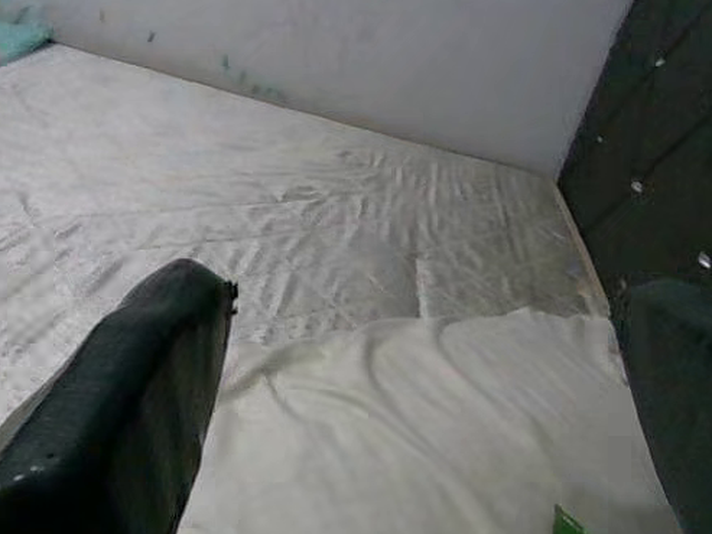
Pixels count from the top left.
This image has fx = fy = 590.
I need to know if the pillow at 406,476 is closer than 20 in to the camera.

Yep

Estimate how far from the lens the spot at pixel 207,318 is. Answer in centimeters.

8.7 cm or so.

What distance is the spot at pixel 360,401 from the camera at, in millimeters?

I'd estimate 426 mm.

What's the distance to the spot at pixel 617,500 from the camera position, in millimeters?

The camera is 416 mm from the spot at pixel 617,500.

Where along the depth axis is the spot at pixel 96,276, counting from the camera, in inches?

Approximately 28.7 in.

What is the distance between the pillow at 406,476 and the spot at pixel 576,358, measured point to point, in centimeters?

Around 24.0 cm, point to point.

